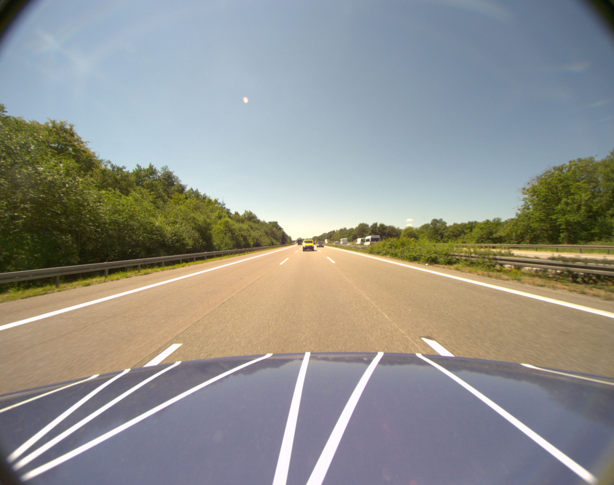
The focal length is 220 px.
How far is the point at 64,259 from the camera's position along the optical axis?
1325cm

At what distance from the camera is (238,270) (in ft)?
42.5

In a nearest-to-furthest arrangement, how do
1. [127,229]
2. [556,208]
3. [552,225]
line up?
[127,229] < [556,208] < [552,225]

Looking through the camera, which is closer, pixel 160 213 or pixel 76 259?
pixel 76 259

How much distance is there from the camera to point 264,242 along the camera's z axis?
6627 centimetres

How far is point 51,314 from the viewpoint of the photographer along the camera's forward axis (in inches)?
214

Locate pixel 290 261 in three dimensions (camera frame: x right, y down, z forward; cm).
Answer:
(-145, 139, 1779)

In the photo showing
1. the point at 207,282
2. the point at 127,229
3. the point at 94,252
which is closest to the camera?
the point at 207,282

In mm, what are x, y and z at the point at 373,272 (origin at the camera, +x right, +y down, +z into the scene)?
(3253, 1395, 10747)

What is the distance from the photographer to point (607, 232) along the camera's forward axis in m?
24.8

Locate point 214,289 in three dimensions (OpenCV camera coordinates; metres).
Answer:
(-3.41, 1.63, 7.86)

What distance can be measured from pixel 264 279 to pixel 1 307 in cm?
766

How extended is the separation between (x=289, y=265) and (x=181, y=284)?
7.37 m

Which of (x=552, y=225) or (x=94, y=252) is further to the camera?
(x=552, y=225)

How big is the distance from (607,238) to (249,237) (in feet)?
175

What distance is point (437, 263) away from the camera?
12971mm

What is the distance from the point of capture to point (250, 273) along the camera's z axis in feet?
38.9

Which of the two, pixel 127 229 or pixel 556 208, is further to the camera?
pixel 556 208

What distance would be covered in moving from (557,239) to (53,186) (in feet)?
163

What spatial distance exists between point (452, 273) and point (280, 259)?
13.4 meters

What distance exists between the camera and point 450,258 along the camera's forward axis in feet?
39.8

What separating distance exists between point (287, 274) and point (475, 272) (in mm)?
8849

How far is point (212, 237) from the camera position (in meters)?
31.0
